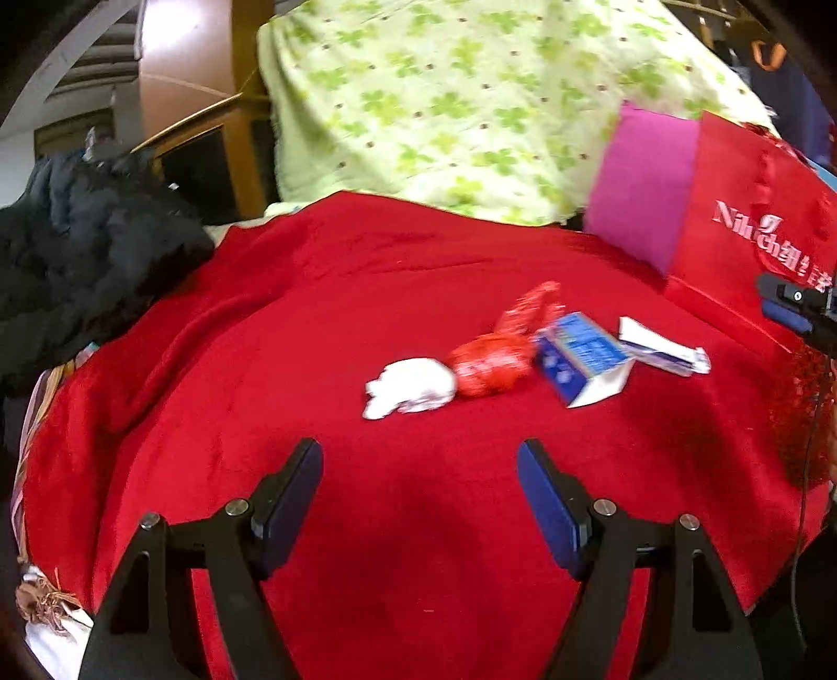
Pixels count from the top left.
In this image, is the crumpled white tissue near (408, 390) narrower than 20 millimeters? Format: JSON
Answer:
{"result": false}
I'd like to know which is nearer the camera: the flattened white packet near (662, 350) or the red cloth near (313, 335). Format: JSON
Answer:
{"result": "flattened white packet"}
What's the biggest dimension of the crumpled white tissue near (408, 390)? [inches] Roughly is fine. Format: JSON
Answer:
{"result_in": 3}
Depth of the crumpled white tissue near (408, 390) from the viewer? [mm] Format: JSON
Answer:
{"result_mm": 273}
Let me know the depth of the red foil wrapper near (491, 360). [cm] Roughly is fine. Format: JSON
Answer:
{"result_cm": 28}
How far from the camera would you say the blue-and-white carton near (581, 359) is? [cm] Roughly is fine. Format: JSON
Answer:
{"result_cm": 26}
